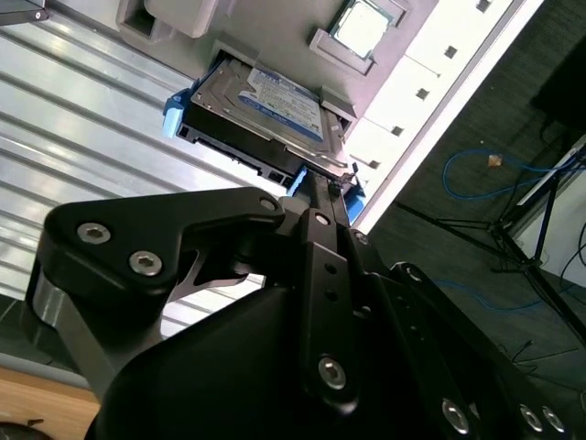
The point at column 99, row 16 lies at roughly 297 mm from the camera.
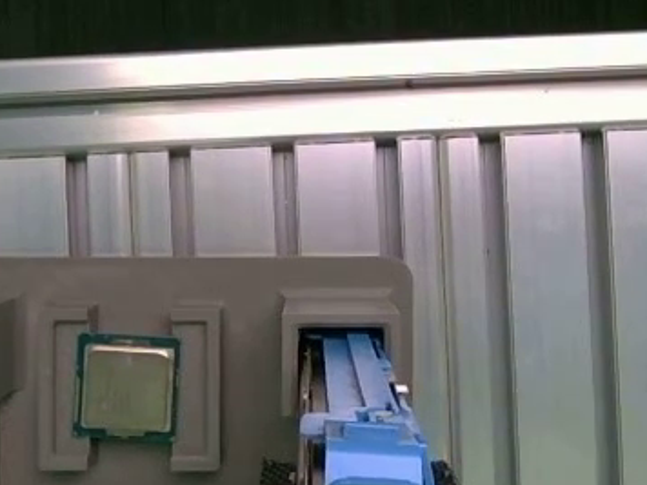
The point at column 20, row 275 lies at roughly 268 mm from the camera.
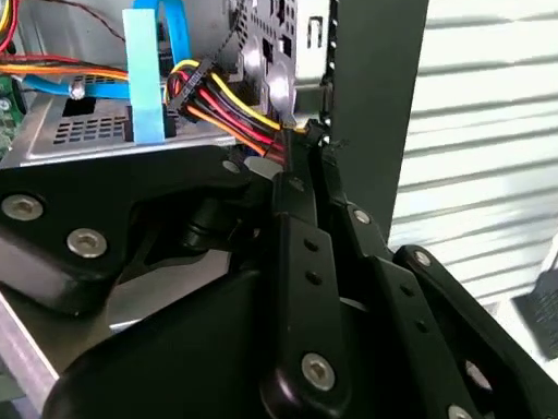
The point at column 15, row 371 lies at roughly 69 mm from the camera.
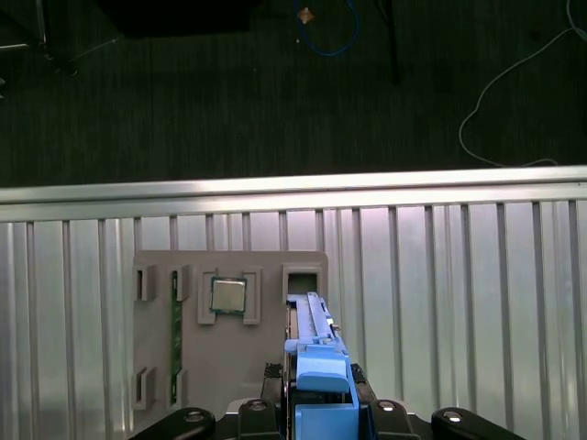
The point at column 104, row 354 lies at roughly 393 mm from the camera.
